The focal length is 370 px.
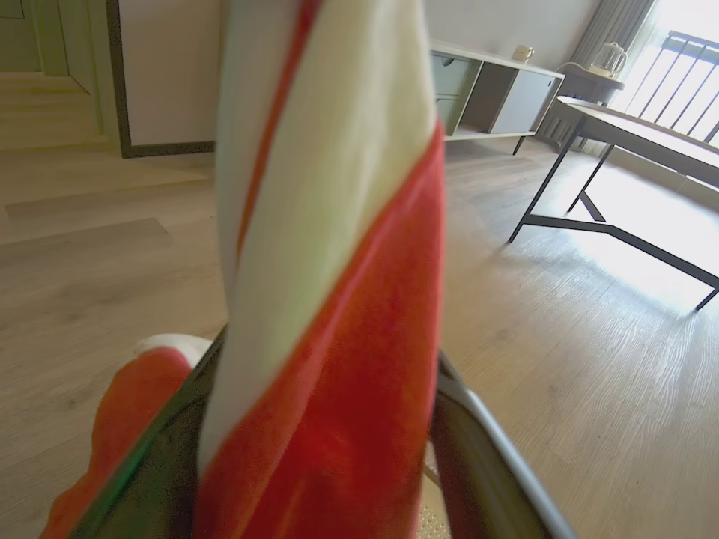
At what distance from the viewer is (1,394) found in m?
0.498

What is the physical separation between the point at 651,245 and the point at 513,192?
2.072 feet

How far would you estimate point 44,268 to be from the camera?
0.716 m

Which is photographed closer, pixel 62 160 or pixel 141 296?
pixel 141 296

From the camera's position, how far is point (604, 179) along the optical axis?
8.469 feet

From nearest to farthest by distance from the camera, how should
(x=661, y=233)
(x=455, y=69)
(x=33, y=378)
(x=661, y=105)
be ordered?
(x=33, y=378) → (x=455, y=69) → (x=661, y=233) → (x=661, y=105)

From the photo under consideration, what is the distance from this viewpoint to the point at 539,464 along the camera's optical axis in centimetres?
68.9

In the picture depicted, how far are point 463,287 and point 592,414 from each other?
1.360ft

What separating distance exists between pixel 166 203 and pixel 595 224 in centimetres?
149.4

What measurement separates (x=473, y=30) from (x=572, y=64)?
103.3 centimetres

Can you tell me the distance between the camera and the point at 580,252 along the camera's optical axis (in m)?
1.503

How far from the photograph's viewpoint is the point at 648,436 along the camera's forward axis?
2.688 ft

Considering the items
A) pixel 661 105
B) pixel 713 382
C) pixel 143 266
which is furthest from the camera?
pixel 661 105

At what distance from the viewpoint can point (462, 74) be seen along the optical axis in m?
1.578

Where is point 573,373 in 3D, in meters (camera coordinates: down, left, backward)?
(0.245, -0.497, -0.921)

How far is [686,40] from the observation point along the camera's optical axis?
275.7cm

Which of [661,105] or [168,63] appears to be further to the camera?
[661,105]

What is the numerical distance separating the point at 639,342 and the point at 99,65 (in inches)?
72.42

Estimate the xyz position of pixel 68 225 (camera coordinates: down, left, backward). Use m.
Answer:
(-0.109, 0.723, -0.844)

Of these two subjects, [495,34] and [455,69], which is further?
[495,34]

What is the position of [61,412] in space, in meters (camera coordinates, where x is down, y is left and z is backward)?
(0.218, 0.449, -0.507)

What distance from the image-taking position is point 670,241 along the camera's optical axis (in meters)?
1.885

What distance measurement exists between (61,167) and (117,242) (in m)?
0.474
